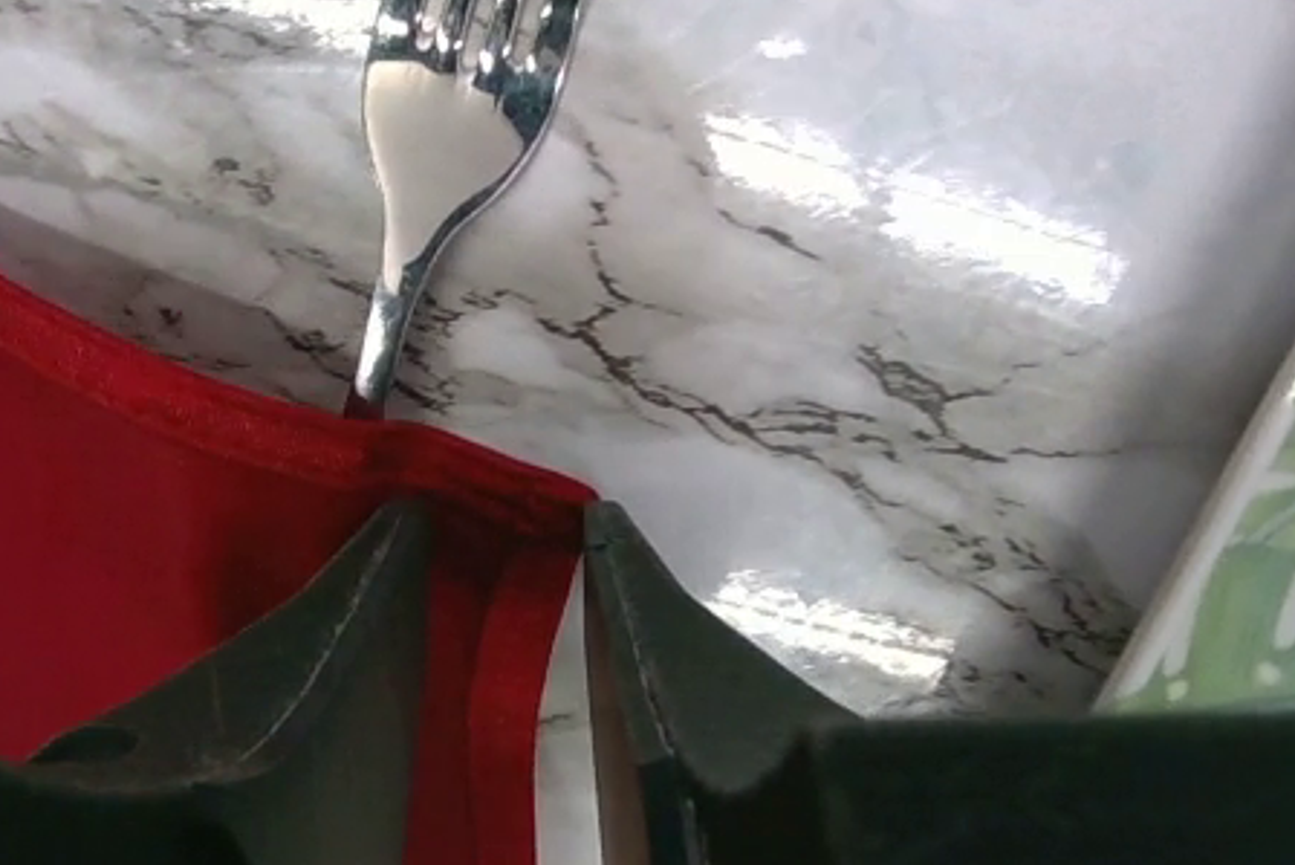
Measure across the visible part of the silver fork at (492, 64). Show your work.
Physical span ≈ 2.4 cm
Edge pixels: (372, 33), (563, 83)
Apparent span = √((563 - 372)² + (83 - 33)²) = 197 px
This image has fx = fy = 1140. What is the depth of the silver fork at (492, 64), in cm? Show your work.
Depth = focal length · physical span / apparent span = 1140 · 2.4 / 197 = 13.9 cm
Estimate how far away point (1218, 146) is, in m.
0.137
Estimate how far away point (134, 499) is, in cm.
15.1
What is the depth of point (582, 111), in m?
0.139
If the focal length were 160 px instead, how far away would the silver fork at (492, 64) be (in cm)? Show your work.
Depth = focal length · physical span / apparent span = 160 · 2.4 / 197 = 1.9 cm
